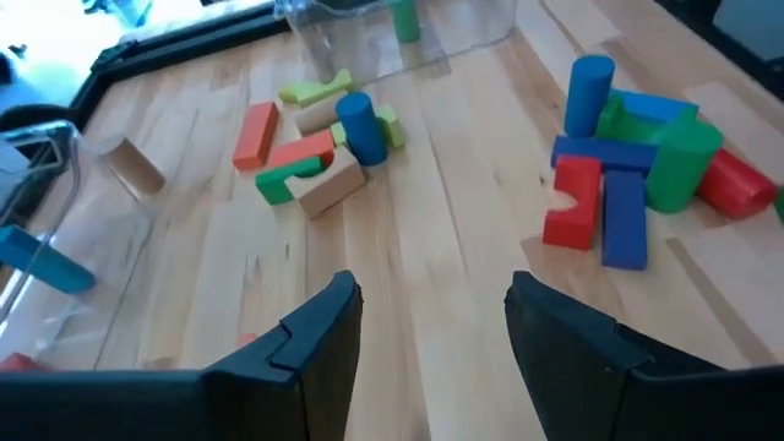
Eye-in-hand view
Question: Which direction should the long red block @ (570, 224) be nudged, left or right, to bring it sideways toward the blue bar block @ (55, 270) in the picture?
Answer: Left

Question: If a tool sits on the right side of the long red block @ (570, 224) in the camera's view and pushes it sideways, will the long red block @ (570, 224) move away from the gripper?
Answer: No

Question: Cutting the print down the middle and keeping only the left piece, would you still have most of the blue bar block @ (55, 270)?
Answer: Yes

